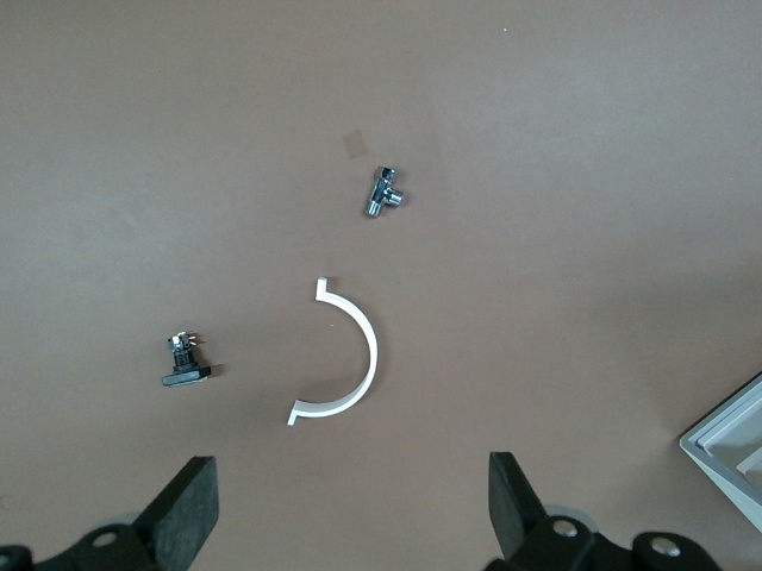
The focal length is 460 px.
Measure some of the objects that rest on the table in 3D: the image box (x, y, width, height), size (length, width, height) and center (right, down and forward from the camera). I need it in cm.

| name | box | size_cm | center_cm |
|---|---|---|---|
| black metal connector | [162, 332, 49, 55] | [6.3, 5.6, 2.2] | [-24.4, 9.4, 58.3] |
| white curved plastic part | [288, 277, 91, 149] | [19.1, 9.3, 1.5] | [-5.2, 9.1, 58.1] |

